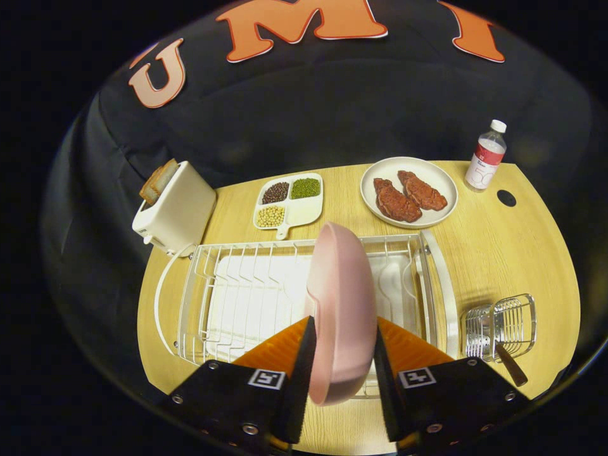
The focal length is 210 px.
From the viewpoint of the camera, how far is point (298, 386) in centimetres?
6.7

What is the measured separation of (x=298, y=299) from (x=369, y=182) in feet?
0.96

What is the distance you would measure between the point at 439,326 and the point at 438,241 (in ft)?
0.52

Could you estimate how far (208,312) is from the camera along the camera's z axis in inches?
13.07

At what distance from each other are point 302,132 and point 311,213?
262 millimetres

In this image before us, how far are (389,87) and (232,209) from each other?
1.595 ft

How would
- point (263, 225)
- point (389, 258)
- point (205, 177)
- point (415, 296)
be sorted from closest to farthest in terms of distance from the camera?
point (415, 296) → point (389, 258) → point (263, 225) → point (205, 177)

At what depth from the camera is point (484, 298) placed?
8.12 inches

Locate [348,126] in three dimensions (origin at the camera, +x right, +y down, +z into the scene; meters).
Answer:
(0.097, -0.284, 0.442)

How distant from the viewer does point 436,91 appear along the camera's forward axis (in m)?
0.29

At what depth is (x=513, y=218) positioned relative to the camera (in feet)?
0.84

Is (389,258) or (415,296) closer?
(415,296)

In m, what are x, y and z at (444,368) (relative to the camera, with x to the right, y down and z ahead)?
(0.055, 0.068, 0.052)

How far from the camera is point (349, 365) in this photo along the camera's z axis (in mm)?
82

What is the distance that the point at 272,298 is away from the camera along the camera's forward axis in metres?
0.32

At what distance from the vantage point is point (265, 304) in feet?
1.02

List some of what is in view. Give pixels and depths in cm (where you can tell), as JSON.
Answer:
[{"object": "clear water bottle", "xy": [486, 156]}, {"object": "pink plate", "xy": [341, 304]}, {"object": "white round plate", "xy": [409, 191], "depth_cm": 35.2}, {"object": "spoon", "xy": [509, 363]}, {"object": "white divided dish", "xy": [291, 201], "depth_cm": 42.8}, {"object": "wooden table", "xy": [500, 253], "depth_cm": 23.4}]

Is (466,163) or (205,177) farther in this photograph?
(205,177)
